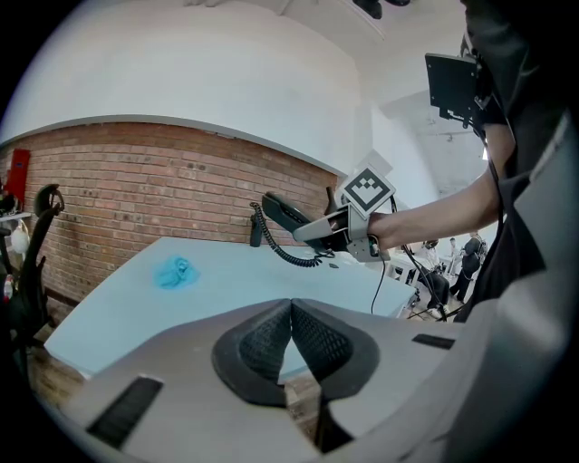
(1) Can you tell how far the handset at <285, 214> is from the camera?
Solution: The photo places the handset at <285, 214> at a depth of 0.297 m.
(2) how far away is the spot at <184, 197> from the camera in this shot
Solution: The distance between the camera and the spot at <184, 197> comes out to 0.686 m.
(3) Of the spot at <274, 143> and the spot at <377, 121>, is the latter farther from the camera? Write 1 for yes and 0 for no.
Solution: 1
